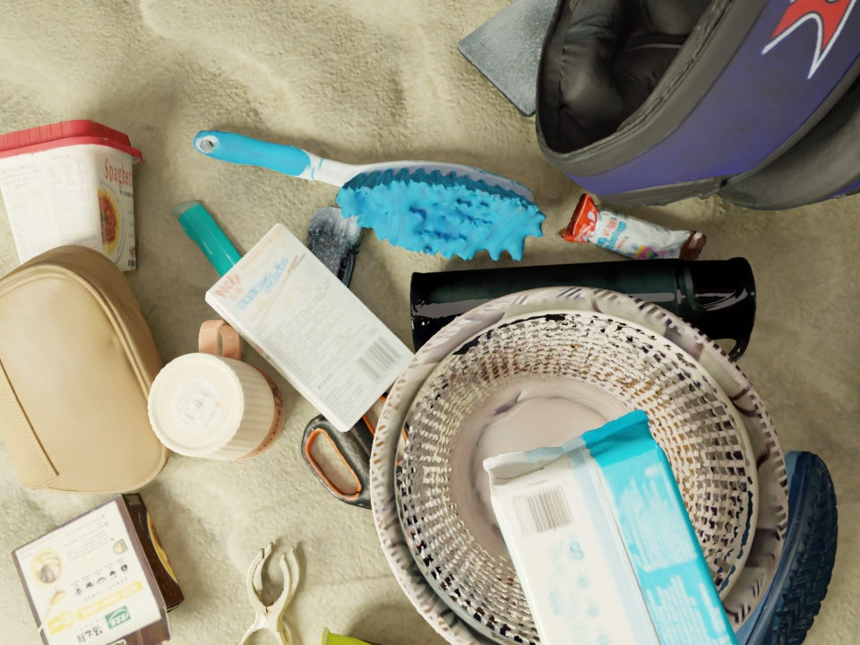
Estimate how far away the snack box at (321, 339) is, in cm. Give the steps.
Edges: (239, 259), (379, 397)
Physical size ≈ 15.8 cm
Size in pixels = √((379 − 239)² + (397 − 259)²) = 197 px
Focal length ≈ 820 px
Depth = focal length × physical size ÷ size in pixels = 820 × 15.8 ÷ 197 = 65.8 cm
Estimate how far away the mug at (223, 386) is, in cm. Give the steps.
Edges: (215, 319), (215, 460)
Physical size ≈ 11.4 cm
Size in pixels = 460 − 319 = 141 px
Depth = focal length × physical size ÷ size in pixels = 820 × 11.4 ÷ 141 = 66.3 cm
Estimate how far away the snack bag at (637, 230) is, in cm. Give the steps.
Edges: (571, 215), (697, 258)
Physical size ≈ 10.4 cm
Size in pixels = √((697 − 571)² + (258 − 215)²) = 133 px
Depth = focal length × physical size ÷ size in pixels = 820 × 10.4 ÷ 133 = 64.1 cm
